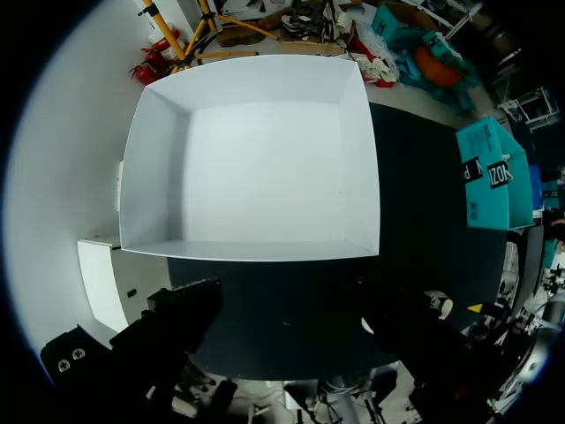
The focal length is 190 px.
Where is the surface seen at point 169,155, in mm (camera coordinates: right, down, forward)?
(-259, -134, 336)

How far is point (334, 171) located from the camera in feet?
1.13

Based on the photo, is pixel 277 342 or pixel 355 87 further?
pixel 277 342

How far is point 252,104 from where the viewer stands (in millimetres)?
341

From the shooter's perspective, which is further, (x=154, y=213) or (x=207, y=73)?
(x=154, y=213)

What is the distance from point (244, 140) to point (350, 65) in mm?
243

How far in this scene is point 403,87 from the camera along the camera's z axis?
595 millimetres

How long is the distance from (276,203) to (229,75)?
0.26 meters

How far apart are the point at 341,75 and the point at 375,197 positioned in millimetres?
222

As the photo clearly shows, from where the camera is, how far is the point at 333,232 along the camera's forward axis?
0.35m

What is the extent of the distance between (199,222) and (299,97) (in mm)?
326

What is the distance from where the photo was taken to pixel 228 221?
346mm

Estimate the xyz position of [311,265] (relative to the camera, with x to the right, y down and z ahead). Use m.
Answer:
(0.045, 0.093, 0.346)

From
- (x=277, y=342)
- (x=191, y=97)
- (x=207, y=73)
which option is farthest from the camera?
(x=277, y=342)

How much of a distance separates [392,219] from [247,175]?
306mm

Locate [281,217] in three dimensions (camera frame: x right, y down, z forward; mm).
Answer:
(-11, 2, 346)

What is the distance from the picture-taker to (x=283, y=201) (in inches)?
13.59

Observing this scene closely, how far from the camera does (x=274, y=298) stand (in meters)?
0.35

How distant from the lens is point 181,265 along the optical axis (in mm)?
346

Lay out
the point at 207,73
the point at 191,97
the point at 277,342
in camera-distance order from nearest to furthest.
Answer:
the point at 207,73
the point at 191,97
the point at 277,342

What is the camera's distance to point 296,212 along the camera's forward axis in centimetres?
34.6

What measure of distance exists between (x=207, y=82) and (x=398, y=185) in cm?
43.3
